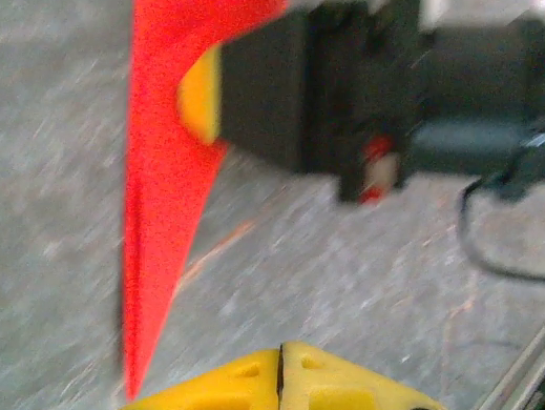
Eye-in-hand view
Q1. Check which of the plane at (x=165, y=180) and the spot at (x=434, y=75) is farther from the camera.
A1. the plane at (x=165, y=180)

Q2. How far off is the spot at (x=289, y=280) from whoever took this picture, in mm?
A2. roughly 215 mm

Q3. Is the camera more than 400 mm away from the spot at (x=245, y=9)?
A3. no

